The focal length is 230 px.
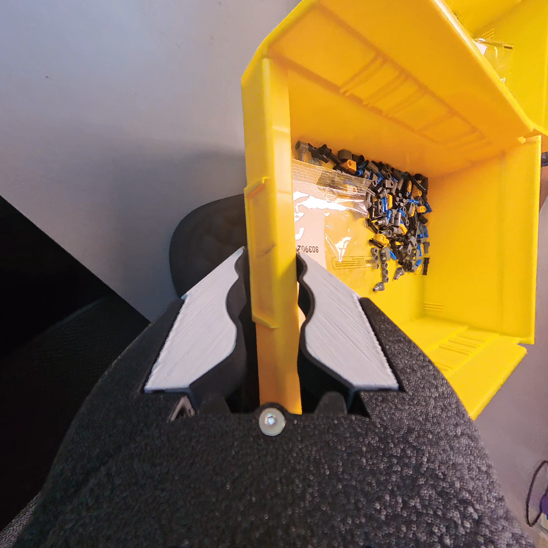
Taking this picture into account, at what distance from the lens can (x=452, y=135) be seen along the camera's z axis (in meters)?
0.206

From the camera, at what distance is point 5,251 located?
134 mm

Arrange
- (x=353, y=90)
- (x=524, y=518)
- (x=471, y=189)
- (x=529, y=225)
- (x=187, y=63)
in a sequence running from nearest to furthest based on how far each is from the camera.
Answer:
(x=353, y=90) → (x=187, y=63) → (x=529, y=225) → (x=471, y=189) → (x=524, y=518)

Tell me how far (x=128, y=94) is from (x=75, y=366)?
20.3 centimetres

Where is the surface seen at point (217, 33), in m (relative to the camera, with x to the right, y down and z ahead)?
(-0.041, -0.177, 0.170)

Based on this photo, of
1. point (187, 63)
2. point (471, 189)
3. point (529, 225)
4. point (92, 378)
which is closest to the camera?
point (187, 63)

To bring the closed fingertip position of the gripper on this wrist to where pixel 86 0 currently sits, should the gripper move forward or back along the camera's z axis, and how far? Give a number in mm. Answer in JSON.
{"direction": "back", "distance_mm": 20}

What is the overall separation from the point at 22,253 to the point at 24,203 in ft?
0.107

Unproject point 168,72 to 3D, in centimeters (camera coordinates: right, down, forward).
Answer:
(-7.1, -13.7, 15.6)

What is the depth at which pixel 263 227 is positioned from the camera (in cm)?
12.3

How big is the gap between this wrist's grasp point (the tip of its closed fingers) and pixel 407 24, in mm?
127

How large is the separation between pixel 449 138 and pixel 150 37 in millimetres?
251

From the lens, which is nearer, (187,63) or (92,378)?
(187,63)

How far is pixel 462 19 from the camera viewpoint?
29.7cm

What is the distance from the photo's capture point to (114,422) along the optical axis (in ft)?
0.180

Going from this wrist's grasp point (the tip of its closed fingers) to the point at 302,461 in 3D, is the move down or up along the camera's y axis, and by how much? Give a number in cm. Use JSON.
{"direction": "down", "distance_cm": 5.2}

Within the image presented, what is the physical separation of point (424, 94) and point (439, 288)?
233 mm

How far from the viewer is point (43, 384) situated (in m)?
0.176

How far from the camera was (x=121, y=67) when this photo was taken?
0.469ft

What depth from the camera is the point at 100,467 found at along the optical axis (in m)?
0.048

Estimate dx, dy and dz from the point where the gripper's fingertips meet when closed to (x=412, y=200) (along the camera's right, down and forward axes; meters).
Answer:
(0.164, -0.073, 0.120)

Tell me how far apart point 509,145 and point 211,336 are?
337 millimetres

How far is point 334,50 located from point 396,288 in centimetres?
24.0

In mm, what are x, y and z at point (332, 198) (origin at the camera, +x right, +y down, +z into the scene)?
(52, -67, 205)

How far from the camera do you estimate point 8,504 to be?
0.171 metres

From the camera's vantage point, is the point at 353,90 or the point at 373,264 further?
the point at 373,264
